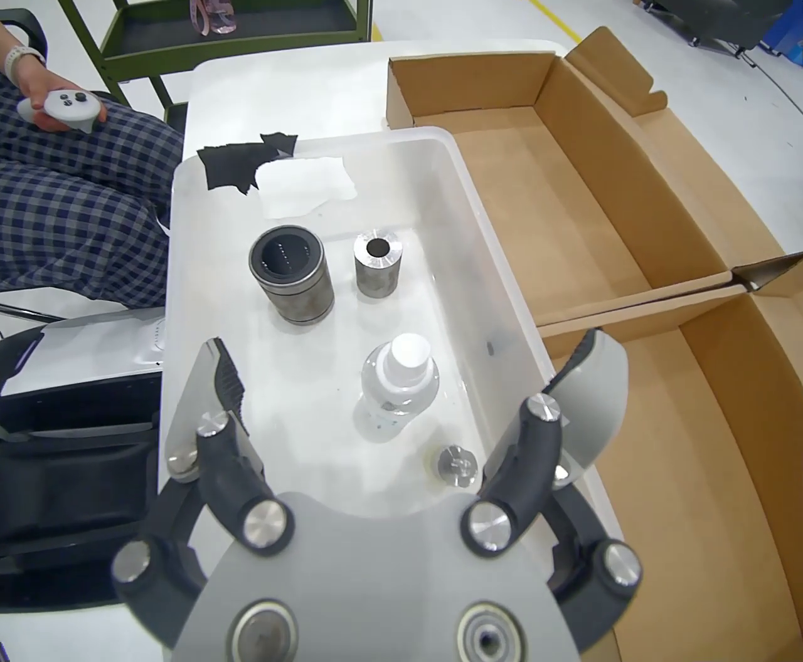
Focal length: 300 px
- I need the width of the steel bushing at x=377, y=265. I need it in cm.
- 4 cm
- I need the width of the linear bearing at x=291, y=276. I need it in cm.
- 5 cm
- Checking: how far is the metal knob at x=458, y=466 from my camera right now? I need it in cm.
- 20 cm
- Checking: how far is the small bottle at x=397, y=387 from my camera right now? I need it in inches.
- 5 in
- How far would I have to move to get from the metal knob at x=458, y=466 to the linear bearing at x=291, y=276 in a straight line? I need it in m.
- 0.17 m
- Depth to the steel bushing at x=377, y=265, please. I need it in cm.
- 23 cm
